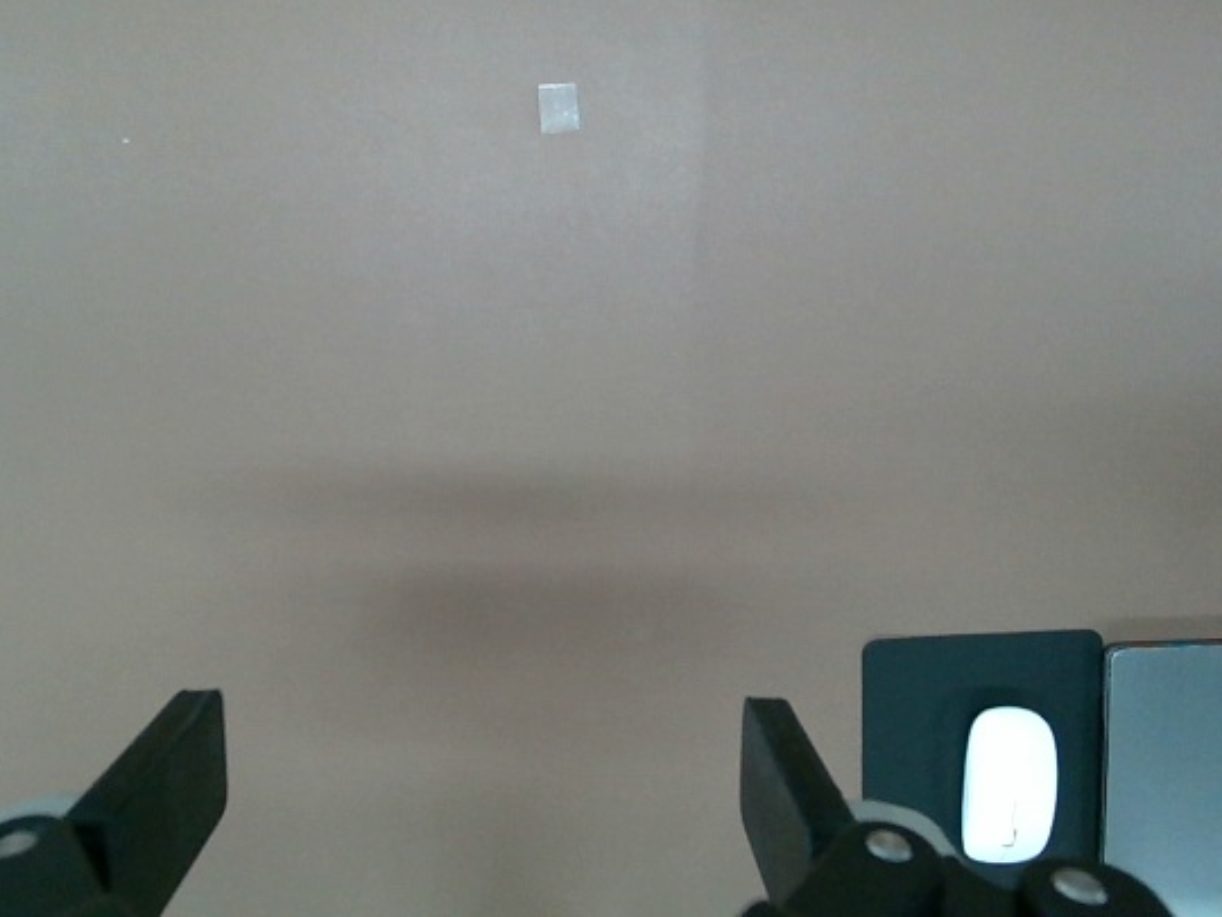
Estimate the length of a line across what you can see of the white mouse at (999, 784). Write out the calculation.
Physical size: about 5.9 cm
Edge pixels: (966, 782), (1056, 789)
Size in pixels = sqrt((1056 - 966)^2 + (789 - 782)^2) = 90 px
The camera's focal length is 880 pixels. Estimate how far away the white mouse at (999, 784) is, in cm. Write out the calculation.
Distance from the camera = focal length * physical size / size in pixels = 880 * 5.9 / 90 = 57.7 cm
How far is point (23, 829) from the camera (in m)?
0.106
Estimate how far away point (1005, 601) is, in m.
0.584
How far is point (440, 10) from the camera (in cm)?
54.7
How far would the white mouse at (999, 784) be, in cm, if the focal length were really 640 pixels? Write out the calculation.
Distance from the camera = focal length * physical size / size in pixels = 640 * 5.9 / 90 = 42.0 cm
